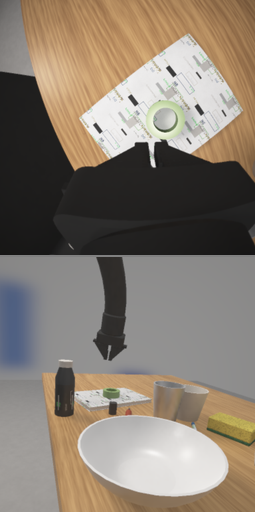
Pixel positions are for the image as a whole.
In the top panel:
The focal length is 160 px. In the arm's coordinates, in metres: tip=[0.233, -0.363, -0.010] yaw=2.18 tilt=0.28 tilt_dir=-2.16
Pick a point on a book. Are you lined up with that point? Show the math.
Book: at (160, 81)
Going straight down, the gripper lands at: (152, 127)
Gap right in the image: about 0.012 m
Gap up in the image: about 0.060 m
Image right, in the arm's axes = (cos(yaw), sin(yaw)) = (cos(2.18), sin(2.18)) = (-0.572, 0.820)
Image up, in the arm's axes = (-sin(yaw), cos(yaw)) = (-0.820, -0.572)
Move = gap right * image right + gap up * image up = 0.012 * (-0.572, 0.820) + 0.060 * (-0.820, -0.572) = (-0.056, -0.024) m
New position = tip + move = (0.233, -0.363) + (-0.056, -0.024) = (0.177, -0.387) m
Distance to move = sqrt((-0.056)^2 + (-0.024)^2) = 0.061 m
Lined up (within 0.02 m)? 0.061 >= 0.02, so no
